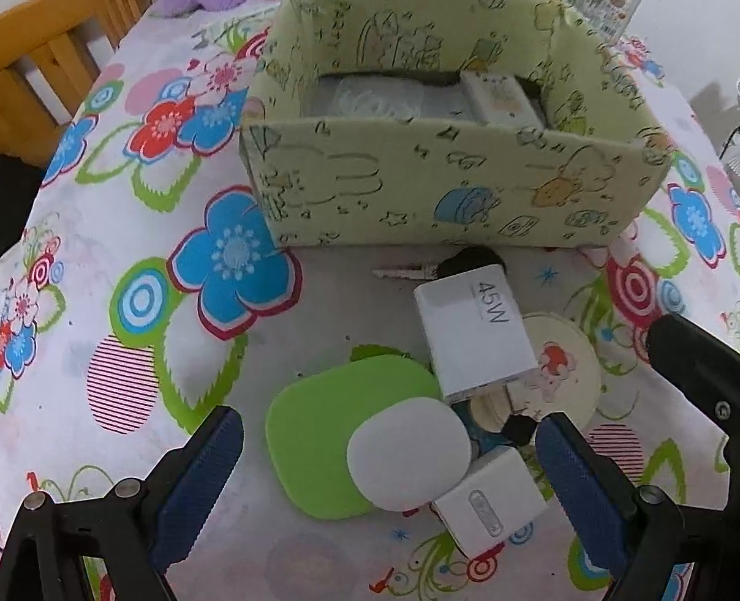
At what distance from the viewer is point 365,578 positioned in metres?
0.152

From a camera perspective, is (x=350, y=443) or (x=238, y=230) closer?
(x=350, y=443)

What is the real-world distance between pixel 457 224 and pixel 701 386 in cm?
13.7

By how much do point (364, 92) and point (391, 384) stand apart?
0.660 ft

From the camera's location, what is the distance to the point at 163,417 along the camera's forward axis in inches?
6.89

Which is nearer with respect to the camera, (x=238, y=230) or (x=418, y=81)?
(x=238, y=230)

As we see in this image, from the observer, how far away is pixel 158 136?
0.788 ft

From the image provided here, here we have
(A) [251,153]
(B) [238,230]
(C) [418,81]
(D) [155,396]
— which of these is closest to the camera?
(A) [251,153]

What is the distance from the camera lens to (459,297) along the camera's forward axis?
172mm

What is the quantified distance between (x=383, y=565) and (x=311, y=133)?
196 mm

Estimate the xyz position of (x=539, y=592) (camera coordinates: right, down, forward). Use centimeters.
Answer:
(9.2, 16.3, 14.7)

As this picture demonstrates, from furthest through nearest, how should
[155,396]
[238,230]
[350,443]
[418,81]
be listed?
[418,81] → [238,230] → [155,396] → [350,443]

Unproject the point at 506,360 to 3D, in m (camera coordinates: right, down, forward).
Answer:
(0.059, 0.026, 0.155)

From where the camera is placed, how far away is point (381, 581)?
0.152 m

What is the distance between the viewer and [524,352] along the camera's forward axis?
15.5 cm

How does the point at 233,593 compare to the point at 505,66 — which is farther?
the point at 505,66

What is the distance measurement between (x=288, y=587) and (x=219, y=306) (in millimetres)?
156

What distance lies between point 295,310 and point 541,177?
0.450 ft

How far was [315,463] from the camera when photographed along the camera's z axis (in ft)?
0.544

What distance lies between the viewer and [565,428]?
0.094m

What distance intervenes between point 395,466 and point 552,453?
7.5cm

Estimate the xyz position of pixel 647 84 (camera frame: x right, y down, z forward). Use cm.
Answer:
(32.7, -26.2, 30.0)

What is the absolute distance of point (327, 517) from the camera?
0.516ft
